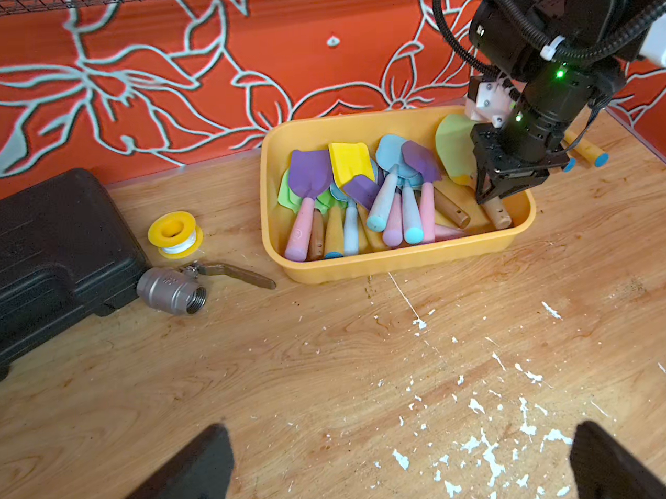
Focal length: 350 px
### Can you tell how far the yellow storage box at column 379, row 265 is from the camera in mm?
Relative to the camera, the yellow storage box at column 379, row 265 sits at a depth of 429 mm.

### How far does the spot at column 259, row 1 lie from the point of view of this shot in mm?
From the lens, the spot at column 259, row 1 is about 490 mm away.

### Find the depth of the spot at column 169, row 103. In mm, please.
From the lens, the spot at column 169, row 103 is about 559 mm away.

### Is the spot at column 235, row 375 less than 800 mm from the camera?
yep

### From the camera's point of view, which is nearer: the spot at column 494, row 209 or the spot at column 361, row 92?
Of the spot at column 494, row 209 and the spot at column 361, row 92, the lower depth value goes to the spot at column 494, row 209.

